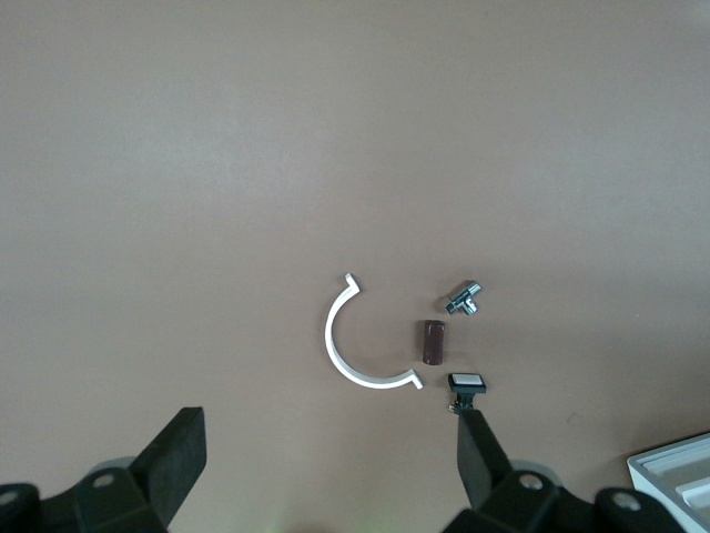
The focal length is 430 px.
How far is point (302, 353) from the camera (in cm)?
65.3
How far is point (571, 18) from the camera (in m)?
0.580
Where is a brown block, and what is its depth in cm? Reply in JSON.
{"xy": [430, 341], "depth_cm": 62.2}
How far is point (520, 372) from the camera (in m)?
0.655
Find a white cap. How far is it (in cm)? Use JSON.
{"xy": [468, 385], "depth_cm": 62.9}
